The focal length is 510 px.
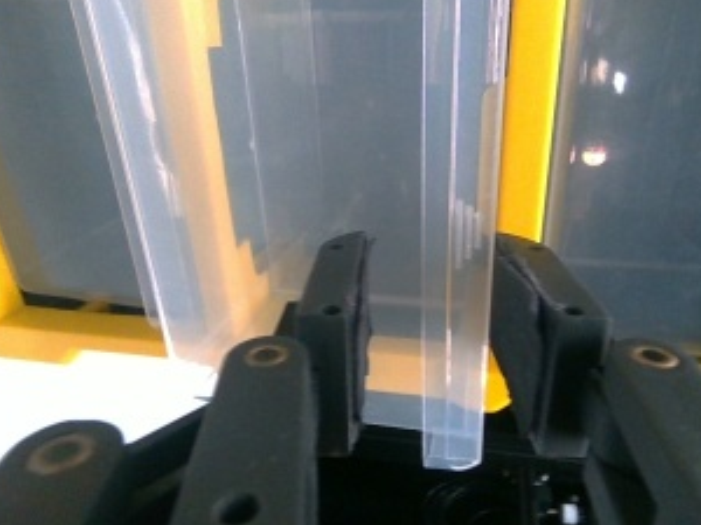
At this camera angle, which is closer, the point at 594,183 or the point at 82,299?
the point at 594,183

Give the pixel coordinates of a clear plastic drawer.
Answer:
[456, 218]

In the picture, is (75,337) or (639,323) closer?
(639,323)

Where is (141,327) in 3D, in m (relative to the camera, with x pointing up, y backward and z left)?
(-0.023, -0.186, 0.074)

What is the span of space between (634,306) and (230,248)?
12.4 centimetres

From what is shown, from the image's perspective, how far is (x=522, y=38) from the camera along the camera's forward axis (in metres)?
0.117

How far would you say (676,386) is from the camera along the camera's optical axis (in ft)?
0.195

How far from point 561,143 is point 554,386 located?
7.8cm

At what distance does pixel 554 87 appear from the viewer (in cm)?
12.0

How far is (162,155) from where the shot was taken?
0.467 feet

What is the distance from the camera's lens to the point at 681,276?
136mm

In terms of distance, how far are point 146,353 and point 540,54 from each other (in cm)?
15.8

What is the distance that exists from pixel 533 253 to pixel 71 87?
0.146 m

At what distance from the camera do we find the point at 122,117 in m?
0.132

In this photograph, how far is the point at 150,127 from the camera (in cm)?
13.7

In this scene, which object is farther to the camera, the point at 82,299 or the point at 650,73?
the point at 82,299

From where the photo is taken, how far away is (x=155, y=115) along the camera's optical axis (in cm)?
13.6

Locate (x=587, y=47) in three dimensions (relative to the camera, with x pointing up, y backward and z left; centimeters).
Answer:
(5.2, -11.8, -5.8)
